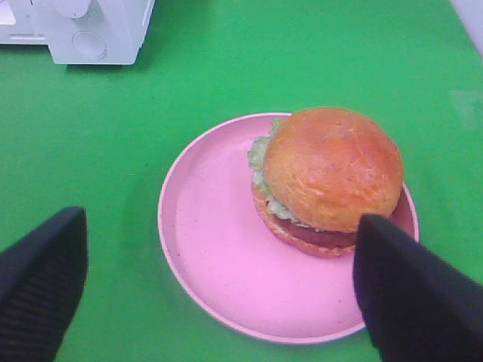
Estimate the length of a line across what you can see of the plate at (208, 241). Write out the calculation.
Physical span ≈ 19.0 cm
Opposite edges: (203, 133), (299, 344)
Span in the image = √((299 - 203)² + (344 - 133)²) = 232 px
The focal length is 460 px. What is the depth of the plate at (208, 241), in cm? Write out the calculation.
Distance from the camera = focal length · physical span / span in the image = 460 · 19.0 / 232 = 37.7 cm
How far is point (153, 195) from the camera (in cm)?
41.4
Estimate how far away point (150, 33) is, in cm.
58.2
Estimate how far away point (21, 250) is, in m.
0.091
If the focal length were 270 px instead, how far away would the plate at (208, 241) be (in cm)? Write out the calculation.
Distance from the camera = focal length · physical span / span in the image = 270 · 19.0 / 232 = 22.1 cm
